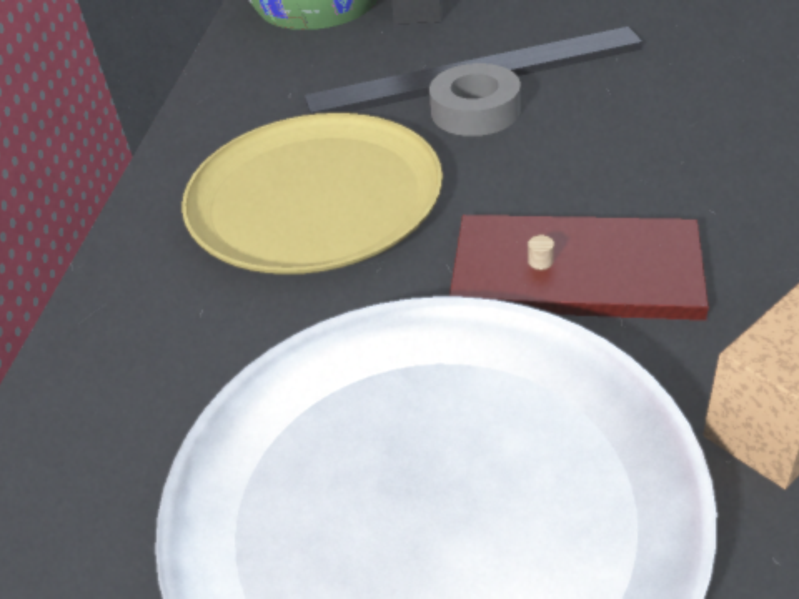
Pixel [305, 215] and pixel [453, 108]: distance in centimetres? 12.3
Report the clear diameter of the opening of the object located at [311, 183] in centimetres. 15.3
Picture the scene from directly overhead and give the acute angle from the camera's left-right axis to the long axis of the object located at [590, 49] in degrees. 14
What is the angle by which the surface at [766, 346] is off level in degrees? 0
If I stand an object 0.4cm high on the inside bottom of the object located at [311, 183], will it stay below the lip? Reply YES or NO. YES
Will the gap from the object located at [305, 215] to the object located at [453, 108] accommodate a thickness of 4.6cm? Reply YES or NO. NO
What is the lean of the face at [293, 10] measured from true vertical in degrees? 20
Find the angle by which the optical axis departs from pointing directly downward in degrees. 47
